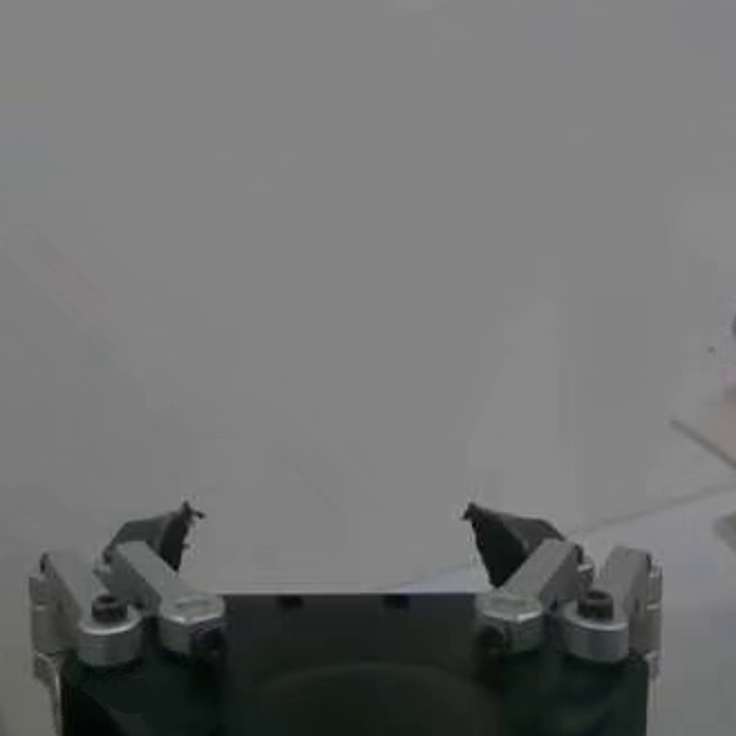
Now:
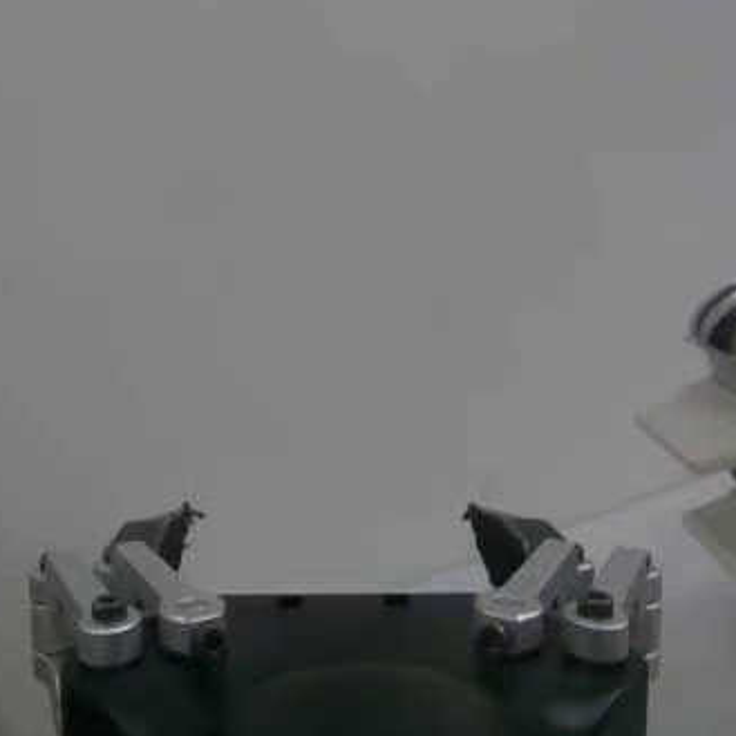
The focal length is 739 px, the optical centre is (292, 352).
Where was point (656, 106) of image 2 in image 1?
[695, 108]
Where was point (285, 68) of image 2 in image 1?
[319, 48]
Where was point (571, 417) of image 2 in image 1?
[588, 420]
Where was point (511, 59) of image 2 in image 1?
[550, 51]
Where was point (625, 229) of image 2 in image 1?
[655, 232]
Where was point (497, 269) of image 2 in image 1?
[523, 266]
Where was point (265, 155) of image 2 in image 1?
[293, 136]
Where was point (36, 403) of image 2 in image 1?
[46, 377]
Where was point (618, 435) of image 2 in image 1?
[635, 441]
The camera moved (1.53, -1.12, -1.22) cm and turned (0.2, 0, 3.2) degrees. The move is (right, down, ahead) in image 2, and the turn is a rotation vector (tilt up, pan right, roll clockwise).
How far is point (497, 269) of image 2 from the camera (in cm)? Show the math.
Match in image 1: (523, 266)
Lens distortion: small
Corrected for the turn = (523, 266) rotated by (-0.2, 0, -3.2) degrees = (518, 256)
Parallax in x = 518 - 497 = 21 px
Pixels from centre = 518 - 292 = 226 px
Depth = (focal length * move right - pixels from centre * move ahead) / parallax = (739 * 1.53 - 226 * (-1.22)) / 21 = (1130.67 - (-275.72)) / 21 = 1406.39 / 21 = 67.0 cm
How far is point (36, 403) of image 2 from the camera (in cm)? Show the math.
Match in image 1: (46, 377)
Lens distortion: small
Corrected for the turn = (46, 377) rotated by (-0.2, 0, -3.2) degrees = (48, 393)
Parallax in x = 48 - 36 = 12 px
Pixels from centre = 48 - 292 = -244 px
Depth = (focal length * move right - pixels from centre * move ahead) / parallax = (739 * 1.53 - (-244) * (-1.22)) / 12 = (1130.67 - 297.68) / 12 = 832.99 / 12 = 69.4 cm
